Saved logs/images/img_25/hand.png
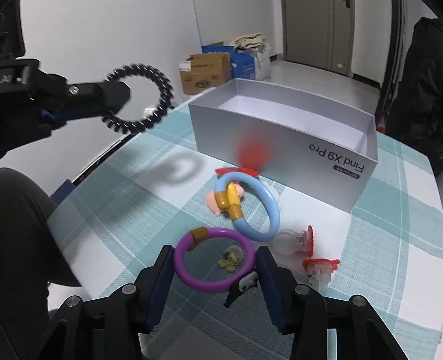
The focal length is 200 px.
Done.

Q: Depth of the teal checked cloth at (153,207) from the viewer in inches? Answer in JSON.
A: {"result_in": 7.2}
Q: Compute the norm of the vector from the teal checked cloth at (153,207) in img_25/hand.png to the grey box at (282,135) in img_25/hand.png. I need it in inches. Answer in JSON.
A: {"result_in": 5.2}
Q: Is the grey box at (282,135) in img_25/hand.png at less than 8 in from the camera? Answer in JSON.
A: {"result": true}
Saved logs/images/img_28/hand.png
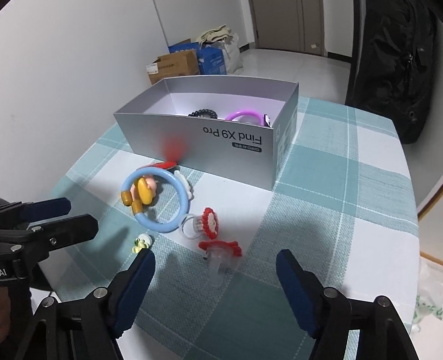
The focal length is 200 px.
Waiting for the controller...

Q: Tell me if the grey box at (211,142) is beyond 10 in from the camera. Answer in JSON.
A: {"result": false}
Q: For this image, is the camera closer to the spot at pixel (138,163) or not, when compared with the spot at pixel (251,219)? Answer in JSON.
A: {"result": false}
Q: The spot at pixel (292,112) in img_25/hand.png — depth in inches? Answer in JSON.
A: {"result_in": 9.0}
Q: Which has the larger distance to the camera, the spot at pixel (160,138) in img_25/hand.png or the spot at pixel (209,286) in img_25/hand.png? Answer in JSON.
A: {"result": "spot at pixel (160,138) in img_25/hand.png"}
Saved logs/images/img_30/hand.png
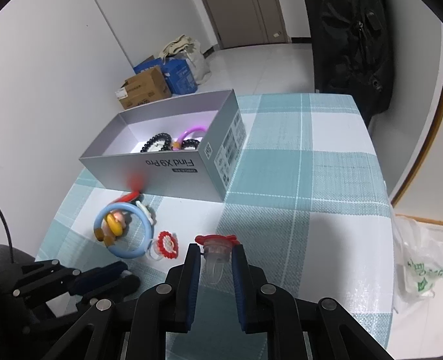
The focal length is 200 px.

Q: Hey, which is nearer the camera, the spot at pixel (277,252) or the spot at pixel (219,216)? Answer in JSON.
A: {"result": "spot at pixel (277,252)"}
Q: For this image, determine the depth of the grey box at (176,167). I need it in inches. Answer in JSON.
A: {"result_in": 6.2}
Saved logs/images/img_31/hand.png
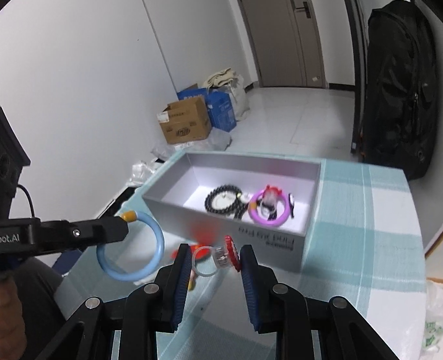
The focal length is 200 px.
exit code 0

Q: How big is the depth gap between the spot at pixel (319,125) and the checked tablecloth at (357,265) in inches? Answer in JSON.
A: {"result_in": 43.9}
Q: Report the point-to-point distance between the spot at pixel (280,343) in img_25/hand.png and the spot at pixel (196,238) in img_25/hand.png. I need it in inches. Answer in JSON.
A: {"result_in": 3.6}
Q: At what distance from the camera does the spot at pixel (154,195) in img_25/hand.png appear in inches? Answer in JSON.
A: {"result_in": 7.6}
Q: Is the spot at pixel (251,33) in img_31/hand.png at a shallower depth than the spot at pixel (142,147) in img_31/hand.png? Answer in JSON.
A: {"result": false}
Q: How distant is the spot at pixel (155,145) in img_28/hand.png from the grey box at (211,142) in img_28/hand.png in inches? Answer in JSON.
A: {"result_in": 3.0}
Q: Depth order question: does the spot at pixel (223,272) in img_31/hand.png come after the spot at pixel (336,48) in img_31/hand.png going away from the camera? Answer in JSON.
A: {"result": false}
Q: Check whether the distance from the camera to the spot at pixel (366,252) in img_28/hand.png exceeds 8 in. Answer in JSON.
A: {"result": false}
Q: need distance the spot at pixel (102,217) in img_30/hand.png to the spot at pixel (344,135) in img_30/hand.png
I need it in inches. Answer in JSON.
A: {"result_in": 10.5}
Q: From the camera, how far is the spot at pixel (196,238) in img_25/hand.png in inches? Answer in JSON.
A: {"result_in": 4.7}
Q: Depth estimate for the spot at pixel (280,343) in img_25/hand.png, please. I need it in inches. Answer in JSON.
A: {"result_in": 3.6}
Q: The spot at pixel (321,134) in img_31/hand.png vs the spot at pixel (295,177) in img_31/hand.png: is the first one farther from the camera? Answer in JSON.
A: {"result": true}
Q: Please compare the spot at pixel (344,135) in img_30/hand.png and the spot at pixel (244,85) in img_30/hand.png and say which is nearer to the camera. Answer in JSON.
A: {"result": "spot at pixel (344,135) in img_30/hand.png"}
